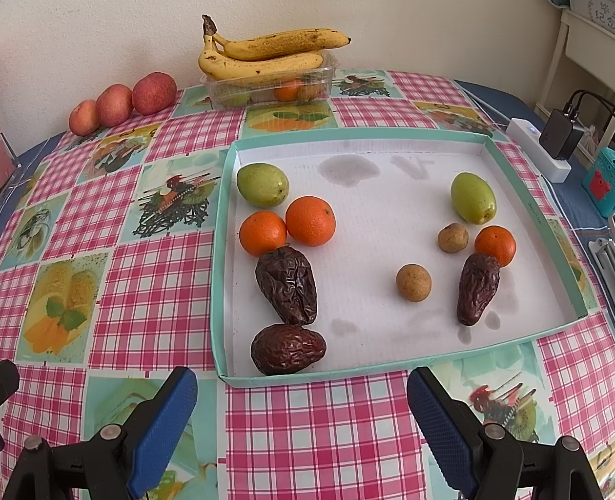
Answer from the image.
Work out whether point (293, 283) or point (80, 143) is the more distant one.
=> Point (80, 143).
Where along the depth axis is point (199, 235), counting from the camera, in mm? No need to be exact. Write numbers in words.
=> Two hundred fifty millimetres.
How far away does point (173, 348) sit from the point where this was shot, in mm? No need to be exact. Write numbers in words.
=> One hundred ninety-one millimetres.
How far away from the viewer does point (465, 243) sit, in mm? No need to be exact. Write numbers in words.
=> Two hundred sixteen millimetres.
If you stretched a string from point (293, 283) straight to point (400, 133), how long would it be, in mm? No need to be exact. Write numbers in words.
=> Two hundred ten millimetres.
